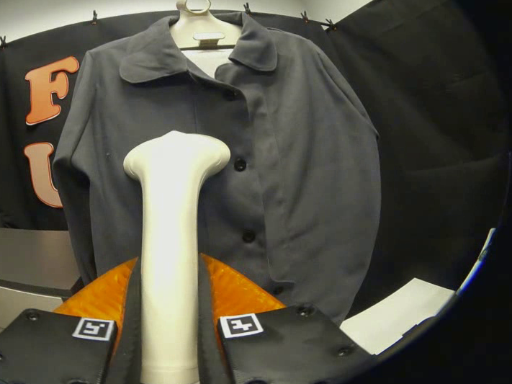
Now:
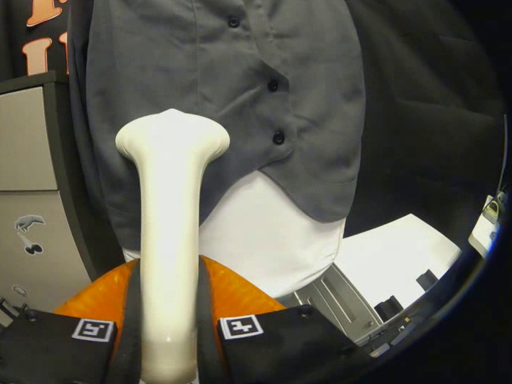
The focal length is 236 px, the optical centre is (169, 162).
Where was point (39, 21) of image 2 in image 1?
[39, 120]
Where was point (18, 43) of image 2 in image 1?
[19, 140]
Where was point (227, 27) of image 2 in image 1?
[244, 239]
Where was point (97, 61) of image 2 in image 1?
hidden
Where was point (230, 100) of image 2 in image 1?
hidden
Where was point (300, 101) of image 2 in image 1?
[305, 295]
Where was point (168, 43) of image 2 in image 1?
hidden
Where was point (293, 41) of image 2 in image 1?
[312, 233]
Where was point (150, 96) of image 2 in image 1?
hidden
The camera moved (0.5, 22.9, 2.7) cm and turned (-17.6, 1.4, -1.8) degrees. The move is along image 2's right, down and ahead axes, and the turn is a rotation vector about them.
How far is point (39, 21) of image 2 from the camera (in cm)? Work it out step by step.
In image 1: (39, 120)
Lens distortion: too large to triangulate
Depth ≈ 77.2 cm
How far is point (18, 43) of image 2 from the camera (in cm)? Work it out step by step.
In image 1: (19, 140)
Lens distortion: too large to triangulate
Depth ≈ 81.2 cm
